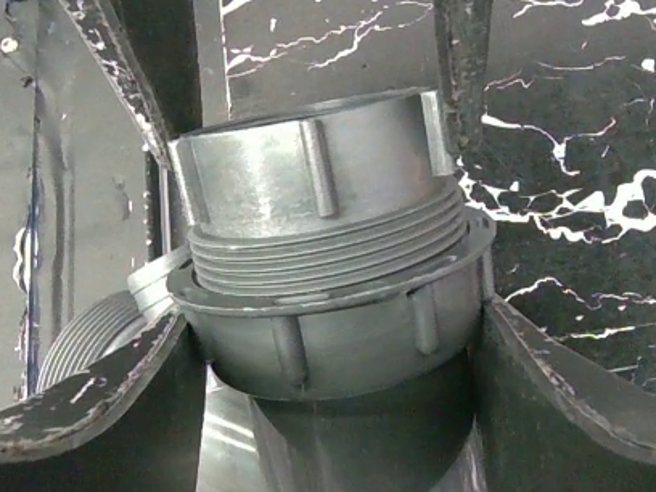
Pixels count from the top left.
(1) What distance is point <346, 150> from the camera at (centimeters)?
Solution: About 11.0 centimeters from the camera.
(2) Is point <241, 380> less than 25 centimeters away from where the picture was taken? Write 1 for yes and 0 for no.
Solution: 1
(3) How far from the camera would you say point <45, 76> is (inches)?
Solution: Maybe 13.3 inches.
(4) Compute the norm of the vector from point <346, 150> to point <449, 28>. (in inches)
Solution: ~1.1 inches
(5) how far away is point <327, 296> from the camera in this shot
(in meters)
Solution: The camera is 0.108 meters from point <327, 296>.
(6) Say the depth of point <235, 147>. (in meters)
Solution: The camera is 0.112 meters from point <235, 147>.
